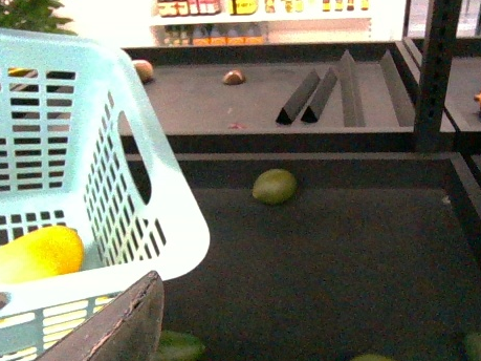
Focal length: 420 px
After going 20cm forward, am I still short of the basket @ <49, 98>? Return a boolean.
true
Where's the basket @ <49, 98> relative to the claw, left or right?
left
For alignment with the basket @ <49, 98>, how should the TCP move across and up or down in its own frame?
25.2cm to the left; 5.0cm down
